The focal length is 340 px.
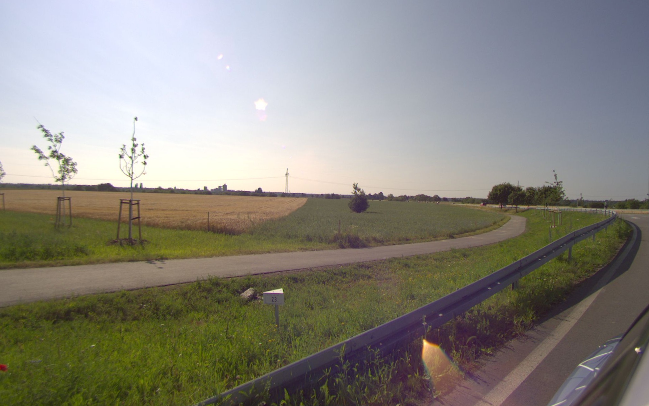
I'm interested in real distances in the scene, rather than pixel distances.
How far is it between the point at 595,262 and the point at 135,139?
16.2 metres

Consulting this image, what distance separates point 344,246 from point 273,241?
334cm

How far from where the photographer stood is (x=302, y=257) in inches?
462

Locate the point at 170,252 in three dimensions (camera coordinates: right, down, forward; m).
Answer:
(-5.04, 1.72, 11.26)

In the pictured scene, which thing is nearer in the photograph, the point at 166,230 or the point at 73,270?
the point at 73,270

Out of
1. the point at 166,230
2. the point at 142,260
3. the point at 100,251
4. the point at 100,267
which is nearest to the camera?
the point at 100,267

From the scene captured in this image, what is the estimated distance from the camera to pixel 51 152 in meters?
19.3

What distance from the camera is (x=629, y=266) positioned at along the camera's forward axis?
304 inches

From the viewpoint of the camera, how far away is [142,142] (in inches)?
546

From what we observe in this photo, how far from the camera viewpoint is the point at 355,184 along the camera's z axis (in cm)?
7669

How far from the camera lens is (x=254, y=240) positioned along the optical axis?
54.3 feet

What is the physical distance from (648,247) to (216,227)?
725 inches

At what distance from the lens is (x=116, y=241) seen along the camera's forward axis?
1327cm

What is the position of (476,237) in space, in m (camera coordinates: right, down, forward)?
(12.24, 2.90, 26.24)

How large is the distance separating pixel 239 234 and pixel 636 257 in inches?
624

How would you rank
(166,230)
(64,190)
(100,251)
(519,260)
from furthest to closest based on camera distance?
1. (64,190)
2. (166,230)
3. (100,251)
4. (519,260)

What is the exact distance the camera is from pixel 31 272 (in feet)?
25.5

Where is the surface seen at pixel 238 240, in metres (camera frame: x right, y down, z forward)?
(-3.68, 1.78, 15.08)

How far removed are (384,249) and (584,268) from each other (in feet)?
29.4

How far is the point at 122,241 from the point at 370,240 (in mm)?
12074

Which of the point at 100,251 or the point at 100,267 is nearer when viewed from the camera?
the point at 100,267

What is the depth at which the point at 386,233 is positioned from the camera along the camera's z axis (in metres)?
22.2

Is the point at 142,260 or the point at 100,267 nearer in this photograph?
the point at 100,267
